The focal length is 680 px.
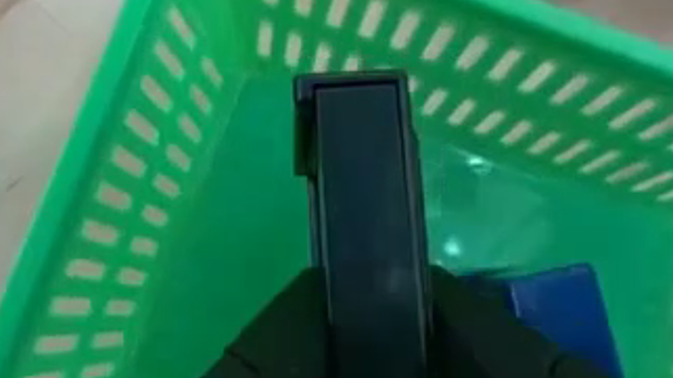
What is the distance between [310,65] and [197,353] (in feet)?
0.238

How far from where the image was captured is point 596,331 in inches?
4.69

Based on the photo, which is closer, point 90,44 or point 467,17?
point 467,17

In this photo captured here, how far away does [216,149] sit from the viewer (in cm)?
16.5

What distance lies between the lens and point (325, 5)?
0.133m

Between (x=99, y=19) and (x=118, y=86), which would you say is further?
(x=99, y=19)

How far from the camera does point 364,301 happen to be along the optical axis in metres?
0.085

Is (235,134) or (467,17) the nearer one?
(467,17)

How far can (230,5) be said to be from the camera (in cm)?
14.0

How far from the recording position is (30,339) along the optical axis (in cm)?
10.7

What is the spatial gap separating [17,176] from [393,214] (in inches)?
4.36

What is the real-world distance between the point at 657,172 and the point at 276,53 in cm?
9.1

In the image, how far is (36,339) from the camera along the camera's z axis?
4.32 inches

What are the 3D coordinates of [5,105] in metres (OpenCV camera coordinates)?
(-0.081, -0.020, 0.161)

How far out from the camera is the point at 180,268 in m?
0.160

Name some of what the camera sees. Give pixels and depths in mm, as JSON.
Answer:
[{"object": "blue block", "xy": [561, 314], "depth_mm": 119}, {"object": "green bin", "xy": [172, 63], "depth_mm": 128}]

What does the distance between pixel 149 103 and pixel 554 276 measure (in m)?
0.079

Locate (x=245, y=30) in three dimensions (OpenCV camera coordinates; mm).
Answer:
(-20, -35, 149)
